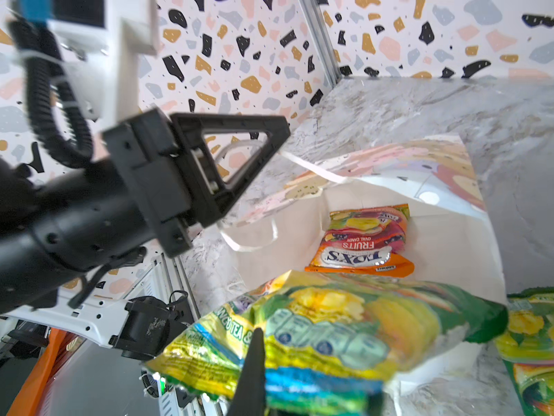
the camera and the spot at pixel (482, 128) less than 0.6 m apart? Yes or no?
yes
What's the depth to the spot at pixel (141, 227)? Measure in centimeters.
I'd estimate 13.0 cm.
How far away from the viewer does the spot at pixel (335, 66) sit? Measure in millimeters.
749 mm or so.
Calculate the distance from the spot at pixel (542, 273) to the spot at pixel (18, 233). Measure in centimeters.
Approximately 46.9 cm.
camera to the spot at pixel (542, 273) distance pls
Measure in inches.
11.0 in.
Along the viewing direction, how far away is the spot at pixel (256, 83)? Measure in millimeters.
669 mm from the camera.
